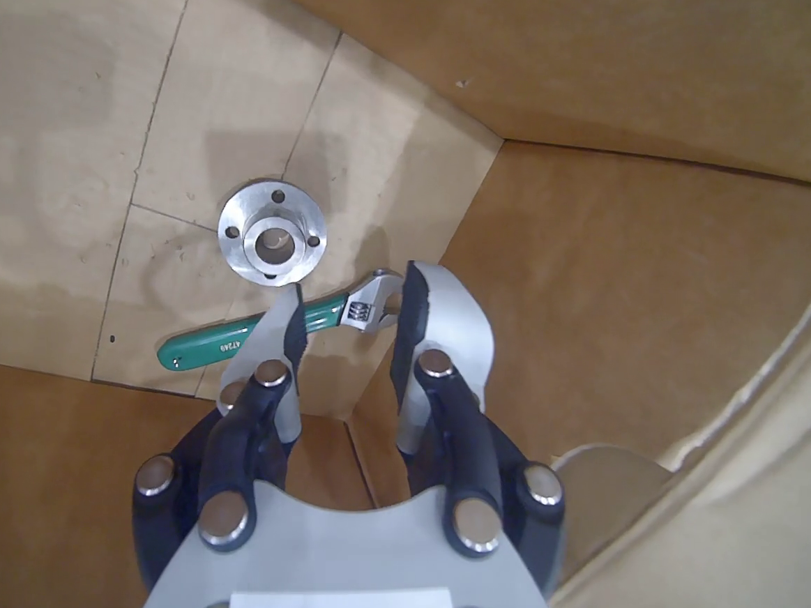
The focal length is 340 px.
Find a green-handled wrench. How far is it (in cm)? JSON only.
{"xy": [359, 307], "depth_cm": 21.4}
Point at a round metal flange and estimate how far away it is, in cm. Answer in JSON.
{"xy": [273, 231], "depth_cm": 18.6}
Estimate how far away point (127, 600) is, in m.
0.11
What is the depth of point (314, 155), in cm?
17.4
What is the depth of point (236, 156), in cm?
16.6
